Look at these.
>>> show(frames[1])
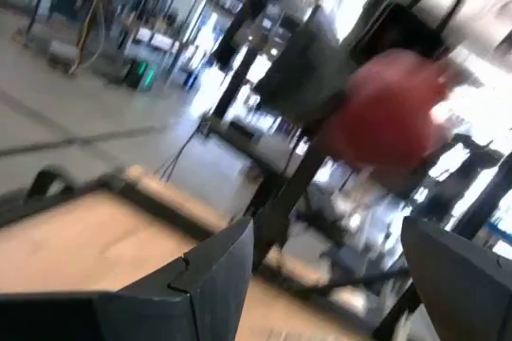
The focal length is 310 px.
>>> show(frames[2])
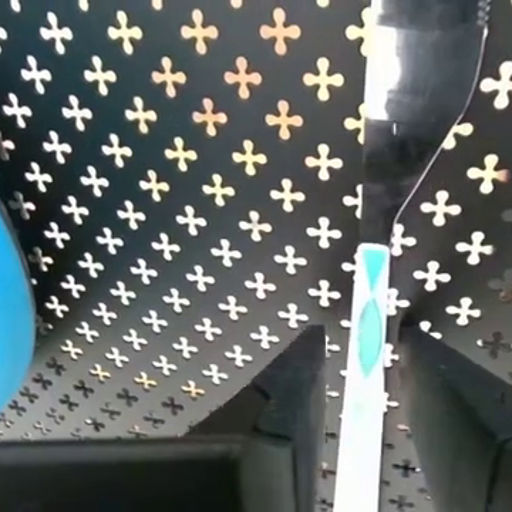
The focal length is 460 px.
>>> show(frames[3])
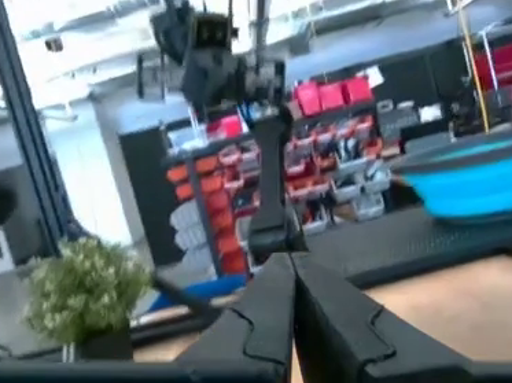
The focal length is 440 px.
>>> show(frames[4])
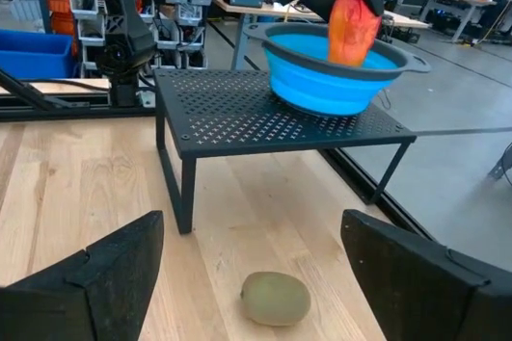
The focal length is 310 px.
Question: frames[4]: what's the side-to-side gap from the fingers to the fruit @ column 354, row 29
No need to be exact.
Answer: 0.15m right

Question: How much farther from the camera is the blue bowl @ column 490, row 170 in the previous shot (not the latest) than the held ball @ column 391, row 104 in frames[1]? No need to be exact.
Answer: 0.34m

